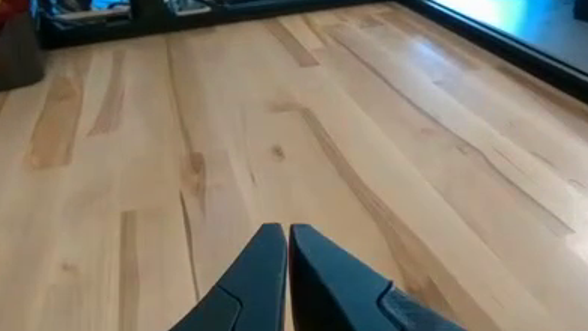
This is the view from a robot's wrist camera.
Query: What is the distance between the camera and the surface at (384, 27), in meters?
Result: approx. 0.662m
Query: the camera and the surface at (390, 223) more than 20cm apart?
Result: yes
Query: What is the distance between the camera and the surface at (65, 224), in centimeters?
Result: approx. 33.3cm
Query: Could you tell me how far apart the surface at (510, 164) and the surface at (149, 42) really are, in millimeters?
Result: approx. 483mm
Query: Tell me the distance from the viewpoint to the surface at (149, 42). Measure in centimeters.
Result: approx. 65.5cm
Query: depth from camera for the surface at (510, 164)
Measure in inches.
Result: approx. 15.0in
